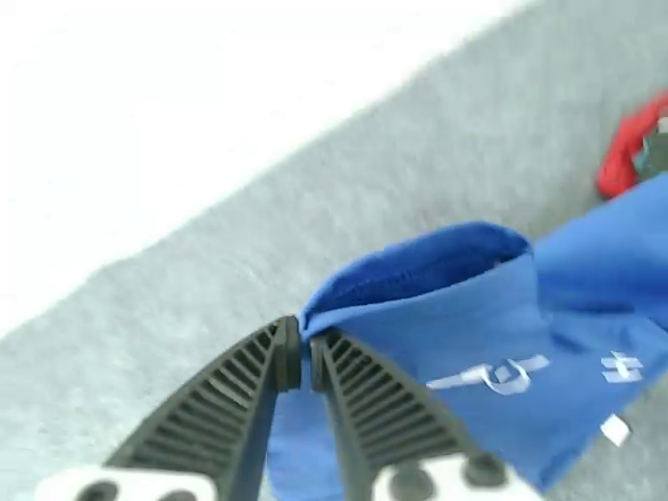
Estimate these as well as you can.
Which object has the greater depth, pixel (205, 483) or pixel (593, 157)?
pixel (593, 157)

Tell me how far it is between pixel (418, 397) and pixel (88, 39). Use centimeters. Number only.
77.3

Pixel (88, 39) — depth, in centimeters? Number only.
68.5

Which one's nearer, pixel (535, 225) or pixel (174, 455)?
pixel (174, 455)

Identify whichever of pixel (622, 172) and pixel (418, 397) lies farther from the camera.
pixel (622, 172)

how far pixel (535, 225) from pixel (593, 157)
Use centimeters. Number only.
8.6

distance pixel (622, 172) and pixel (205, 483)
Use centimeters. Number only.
41.3

